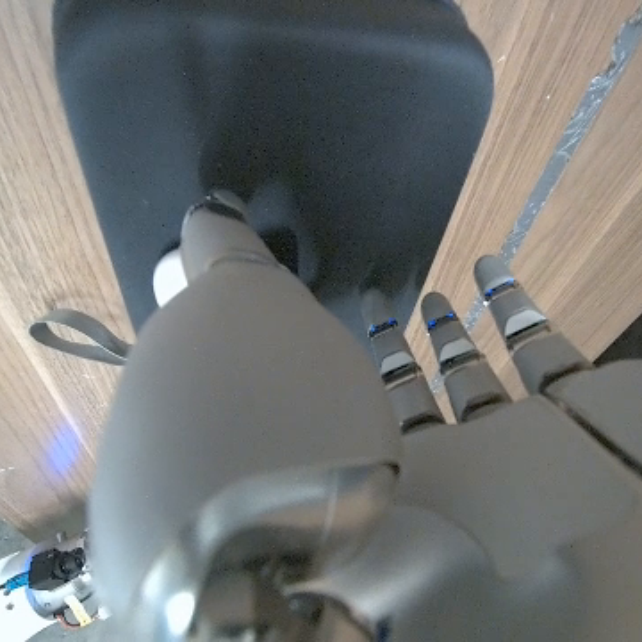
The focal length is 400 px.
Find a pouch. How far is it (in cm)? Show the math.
Location: (316, 123)
Endpoints: (81, 164), (469, 164)
Size in the image = 469 - 81 = 388 px
True size ≈ 13.9 cm
Distance from the camera = focal length × true size / size in the image = 400 × 13.9 / 388 = 14.3 cm
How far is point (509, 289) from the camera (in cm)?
11.9
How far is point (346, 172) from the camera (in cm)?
15.0
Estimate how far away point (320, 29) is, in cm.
11.7
